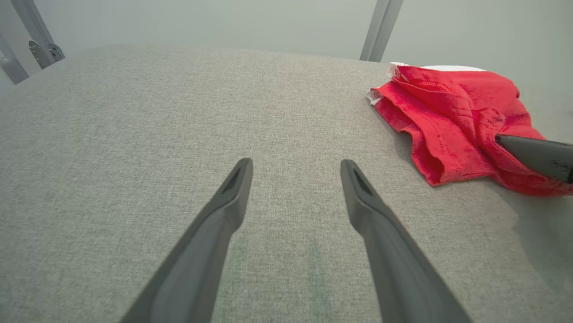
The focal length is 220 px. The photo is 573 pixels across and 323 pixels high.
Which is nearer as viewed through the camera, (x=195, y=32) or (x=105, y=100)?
(x=105, y=100)

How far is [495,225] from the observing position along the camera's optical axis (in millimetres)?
163

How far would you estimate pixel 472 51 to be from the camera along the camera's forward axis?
0.67 meters

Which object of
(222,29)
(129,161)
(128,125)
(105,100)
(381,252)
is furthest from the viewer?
(222,29)

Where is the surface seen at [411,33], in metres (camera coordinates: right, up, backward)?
(0.374, 0.361, -0.639)

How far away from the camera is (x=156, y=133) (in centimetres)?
19.8

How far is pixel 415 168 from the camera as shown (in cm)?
19.4

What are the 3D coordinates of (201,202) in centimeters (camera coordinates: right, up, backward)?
(-6.1, -3.4, -15.6)

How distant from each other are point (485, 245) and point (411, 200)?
0.06 m

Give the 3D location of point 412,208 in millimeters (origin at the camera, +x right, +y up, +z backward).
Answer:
(97, -41, -168)

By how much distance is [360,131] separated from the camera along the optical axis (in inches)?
8.76

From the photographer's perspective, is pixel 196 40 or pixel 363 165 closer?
pixel 363 165

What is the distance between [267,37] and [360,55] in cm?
29.5

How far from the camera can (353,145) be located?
207 millimetres

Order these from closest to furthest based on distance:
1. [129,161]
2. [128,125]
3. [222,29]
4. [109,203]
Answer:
[109,203]
[129,161]
[128,125]
[222,29]

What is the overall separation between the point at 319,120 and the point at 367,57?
1.891 ft

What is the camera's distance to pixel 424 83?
213mm

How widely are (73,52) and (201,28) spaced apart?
43.9cm

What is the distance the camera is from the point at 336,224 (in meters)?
0.15

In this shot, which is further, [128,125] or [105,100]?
[105,100]

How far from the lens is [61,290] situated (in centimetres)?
11.5

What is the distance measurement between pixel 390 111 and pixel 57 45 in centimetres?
98.3

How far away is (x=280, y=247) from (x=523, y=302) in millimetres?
164
